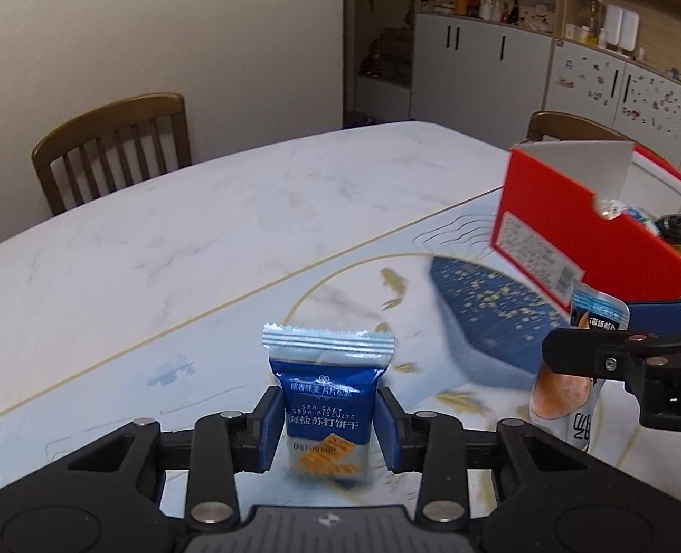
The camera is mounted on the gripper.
<question>For the spot at pixel (485, 59) and the spot at pixel (422, 292), whose distance to the camera is larger?</question>
<answer>the spot at pixel (485, 59)</answer>
<question>Does the camera see the spot at pixel (422, 48) from a shorter distance than the spot at pixel (486, 183)?</question>
<answer>no</answer>
<question>What's the z-distance of the spot at pixel (403, 109) from the camera, in cm?</question>
<answer>approx. 270.4 cm</answer>
